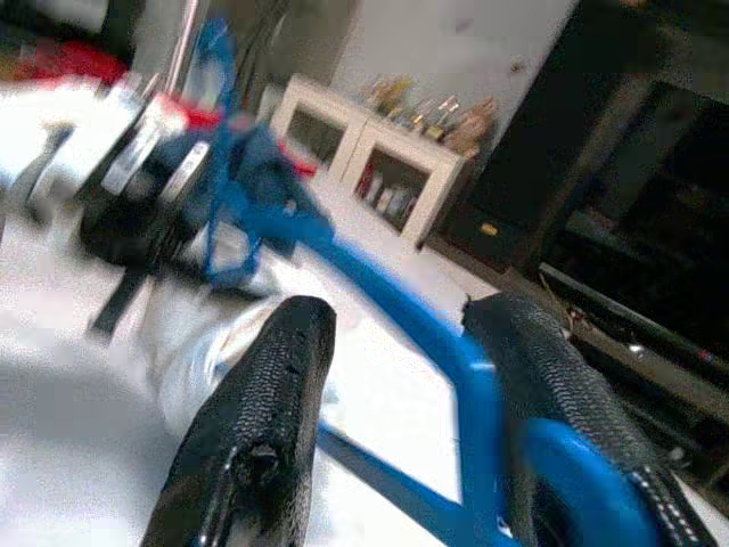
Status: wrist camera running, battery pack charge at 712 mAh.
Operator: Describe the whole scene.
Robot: Two black textured gripper fingers reach over a white surface, with a long bright blue object stretching between and beyond them. A blurry pile of dark, white and red items sits at the left. In the background are a pale cabinet with ornaments on top and a large dark piece of furniture, all tilted in the view.
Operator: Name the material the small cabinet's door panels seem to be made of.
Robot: Glass
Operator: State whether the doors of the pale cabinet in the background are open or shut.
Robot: Shut
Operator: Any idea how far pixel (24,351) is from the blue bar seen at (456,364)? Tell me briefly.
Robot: The real-world distance between pixel (24,351) and the blue bar seen at (456,364) is approximately 380 millimeters.
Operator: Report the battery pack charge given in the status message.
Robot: The battery pack charge is 712 mAh.
